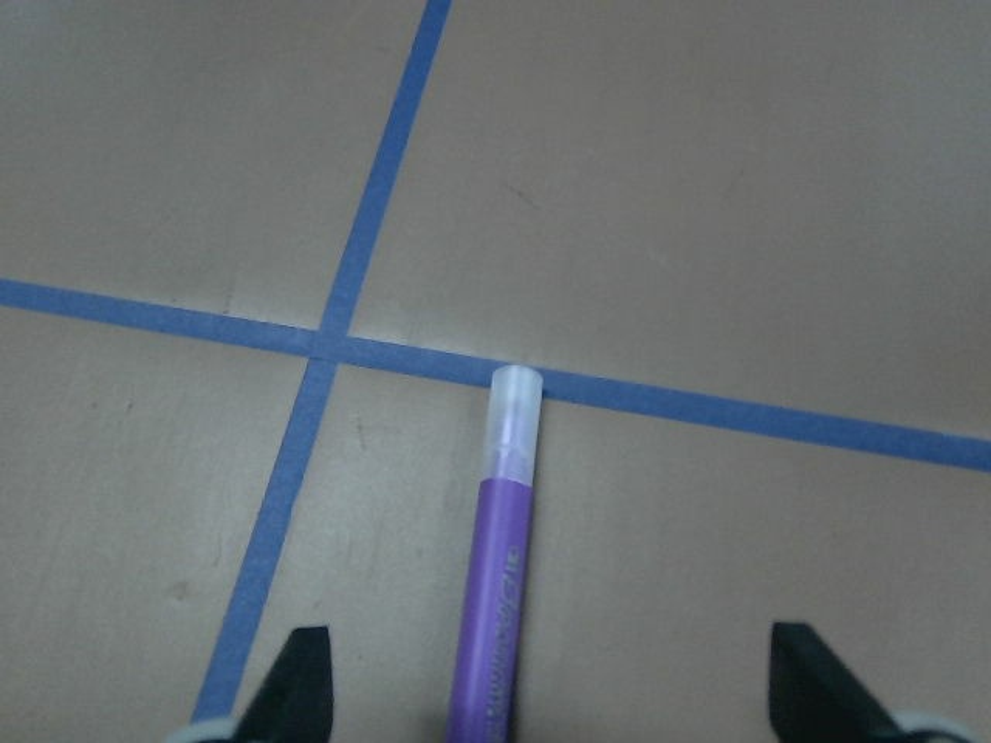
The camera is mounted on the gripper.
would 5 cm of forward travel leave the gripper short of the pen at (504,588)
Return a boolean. false
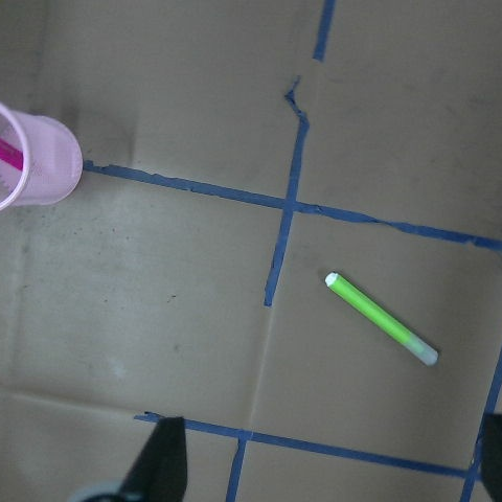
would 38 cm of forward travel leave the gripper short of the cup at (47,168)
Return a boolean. false
